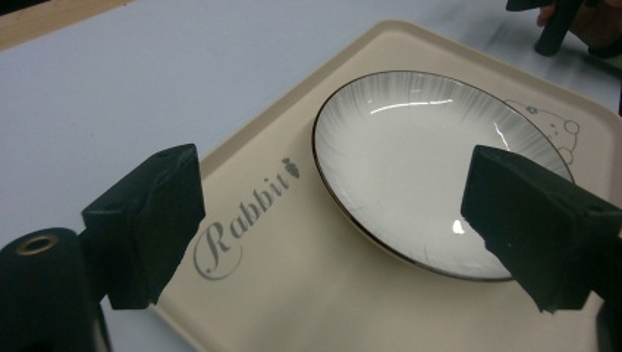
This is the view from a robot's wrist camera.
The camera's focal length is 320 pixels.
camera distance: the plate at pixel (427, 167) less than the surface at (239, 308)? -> No
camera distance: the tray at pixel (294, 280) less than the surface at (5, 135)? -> Yes
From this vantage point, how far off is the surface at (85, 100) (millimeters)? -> Somewhere near 262 mm.
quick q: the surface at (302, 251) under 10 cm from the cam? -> No
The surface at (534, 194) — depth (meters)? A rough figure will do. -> 0.07 m, roughly.
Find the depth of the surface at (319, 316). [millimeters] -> 179 mm.
